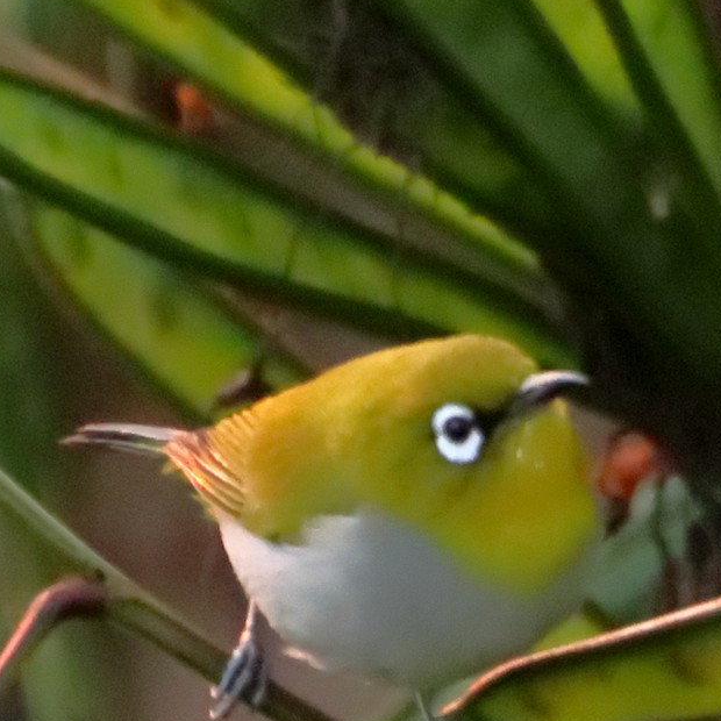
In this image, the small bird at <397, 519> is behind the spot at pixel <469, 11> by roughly 1.8 inches.
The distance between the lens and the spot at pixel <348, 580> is 12.5 inches.
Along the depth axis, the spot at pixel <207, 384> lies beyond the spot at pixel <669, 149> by 2.9 inches.
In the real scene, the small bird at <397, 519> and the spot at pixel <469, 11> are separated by 3.0 inches, point to point.
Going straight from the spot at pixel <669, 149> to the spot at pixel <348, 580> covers 3.0 inches.
